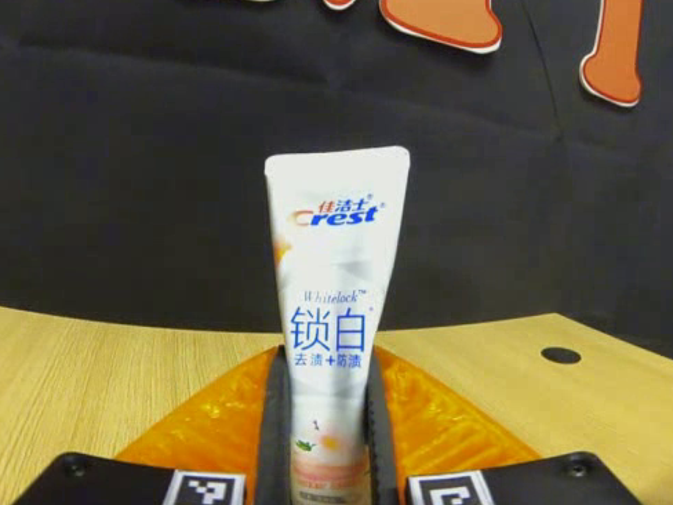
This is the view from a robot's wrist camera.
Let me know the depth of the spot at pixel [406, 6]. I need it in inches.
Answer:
Approximately 15.9 in.
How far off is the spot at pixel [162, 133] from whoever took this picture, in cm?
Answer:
Approximately 39.2 cm.
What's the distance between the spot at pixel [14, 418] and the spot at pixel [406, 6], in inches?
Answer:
Approximately 23.0 in.
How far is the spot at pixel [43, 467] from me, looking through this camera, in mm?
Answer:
Approximately 218 mm.
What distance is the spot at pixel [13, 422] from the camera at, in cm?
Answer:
Approximately 24.9 cm.
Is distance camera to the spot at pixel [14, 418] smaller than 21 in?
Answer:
Yes.
